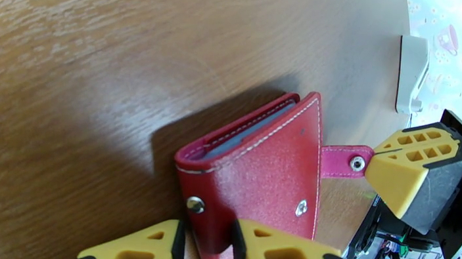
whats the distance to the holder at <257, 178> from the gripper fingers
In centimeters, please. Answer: 2.2 centimeters
